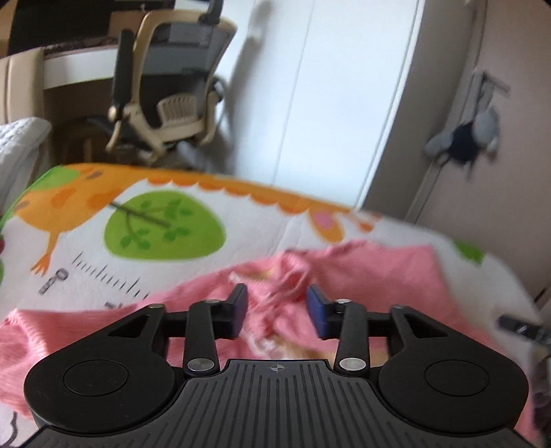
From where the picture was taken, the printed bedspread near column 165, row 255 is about 26.0 centimeters away.
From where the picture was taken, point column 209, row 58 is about 85.4 centimeters away.
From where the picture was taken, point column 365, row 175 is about 70.1 centimeters away.
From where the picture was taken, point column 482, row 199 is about 82.3 centimeters away.
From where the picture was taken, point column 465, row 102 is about 78.4 centimeters away.
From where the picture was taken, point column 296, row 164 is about 90.0 centimeters away.
